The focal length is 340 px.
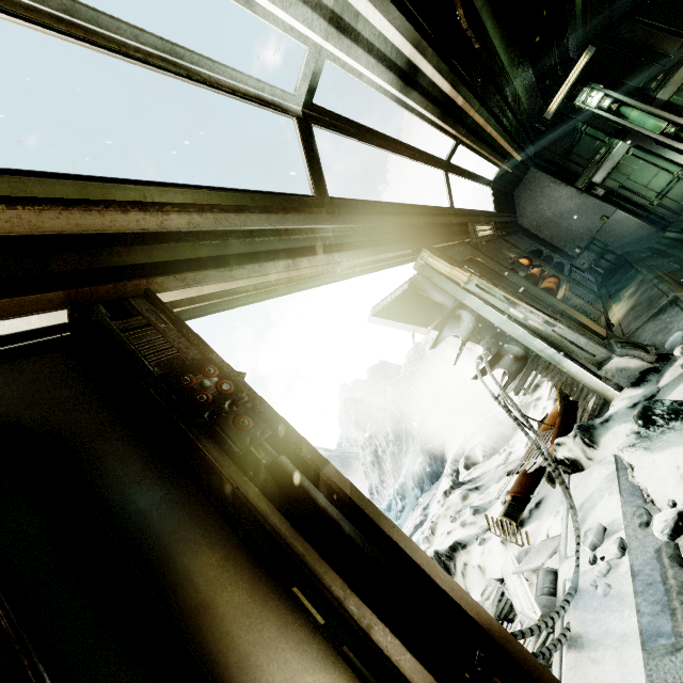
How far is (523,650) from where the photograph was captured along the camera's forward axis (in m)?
0.92

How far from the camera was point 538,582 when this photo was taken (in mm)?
2705

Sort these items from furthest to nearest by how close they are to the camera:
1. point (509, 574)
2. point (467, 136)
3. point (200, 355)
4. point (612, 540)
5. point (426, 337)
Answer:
point (426, 337), point (467, 136), point (509, 574), point (612, 540), point (200, 355)

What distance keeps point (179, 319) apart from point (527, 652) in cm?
158

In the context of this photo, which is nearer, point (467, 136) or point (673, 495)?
point (673, 495)

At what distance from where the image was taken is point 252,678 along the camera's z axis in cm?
82

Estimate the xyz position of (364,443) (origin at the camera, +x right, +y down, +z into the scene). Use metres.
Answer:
(1.85, 8.22, 27.55)

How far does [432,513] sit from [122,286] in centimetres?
1379

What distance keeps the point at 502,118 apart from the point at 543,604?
736cm

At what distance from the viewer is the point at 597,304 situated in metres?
6.89

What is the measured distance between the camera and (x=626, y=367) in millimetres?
3508

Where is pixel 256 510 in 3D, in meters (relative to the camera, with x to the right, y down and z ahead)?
(-0.23, 0.47, 0.94)

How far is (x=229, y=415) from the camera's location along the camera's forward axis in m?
1.12

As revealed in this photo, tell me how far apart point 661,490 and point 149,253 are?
332cm

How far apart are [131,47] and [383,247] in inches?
95.2

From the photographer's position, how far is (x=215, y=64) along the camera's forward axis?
199 centimetres

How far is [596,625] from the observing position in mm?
1967

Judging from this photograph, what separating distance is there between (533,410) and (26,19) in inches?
337

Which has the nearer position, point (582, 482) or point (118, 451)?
point (118, 451)

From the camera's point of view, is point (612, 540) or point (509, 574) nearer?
point (612, 540)

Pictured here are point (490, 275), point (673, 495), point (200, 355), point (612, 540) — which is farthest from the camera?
point (490, 275)

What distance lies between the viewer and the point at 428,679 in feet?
2.59

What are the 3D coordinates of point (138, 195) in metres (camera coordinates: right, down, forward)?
(-0.96, -0.69, 1.61)
